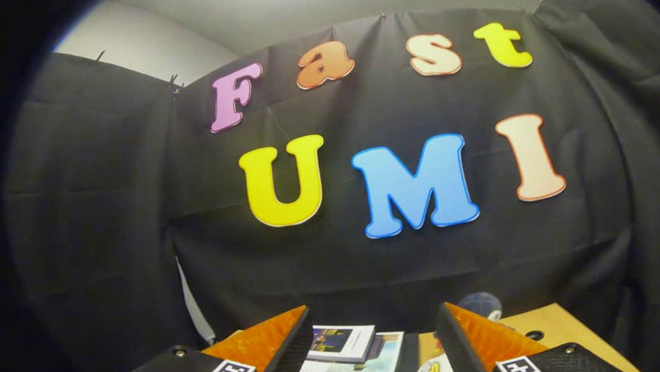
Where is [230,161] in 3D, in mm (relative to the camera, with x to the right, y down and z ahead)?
(-401, -116, 969)

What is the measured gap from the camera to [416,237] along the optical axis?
0.683 meters

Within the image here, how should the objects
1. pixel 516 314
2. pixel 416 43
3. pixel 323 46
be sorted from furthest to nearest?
pixel 323 46
pixel 416 43
pixel 516 314

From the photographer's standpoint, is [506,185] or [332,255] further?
[332,255]

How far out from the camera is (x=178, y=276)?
98.9 cm

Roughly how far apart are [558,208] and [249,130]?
43.86 inches

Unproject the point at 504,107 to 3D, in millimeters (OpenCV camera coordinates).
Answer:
(517, -297, 617)

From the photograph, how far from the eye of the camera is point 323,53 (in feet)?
2.967

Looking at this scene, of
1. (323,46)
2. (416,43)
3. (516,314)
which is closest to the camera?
(516,314)

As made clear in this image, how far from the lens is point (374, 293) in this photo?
709 millimetres

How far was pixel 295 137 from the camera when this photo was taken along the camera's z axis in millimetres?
878

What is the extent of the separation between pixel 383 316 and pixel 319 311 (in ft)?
0.726

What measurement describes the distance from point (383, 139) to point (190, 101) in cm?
109.8

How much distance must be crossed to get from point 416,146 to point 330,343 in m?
0.663

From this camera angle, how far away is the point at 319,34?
3.056 feet

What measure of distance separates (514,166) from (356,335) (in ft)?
2.237

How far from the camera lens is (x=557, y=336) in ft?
1.000

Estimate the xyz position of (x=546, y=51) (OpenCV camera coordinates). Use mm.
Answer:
(723, -602, 533)

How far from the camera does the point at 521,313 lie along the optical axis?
1.632 ft

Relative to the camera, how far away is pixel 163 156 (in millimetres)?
1099

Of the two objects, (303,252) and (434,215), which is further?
(303,252)

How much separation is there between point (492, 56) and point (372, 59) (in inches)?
16.78

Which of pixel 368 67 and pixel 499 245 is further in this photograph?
pixel 368 67
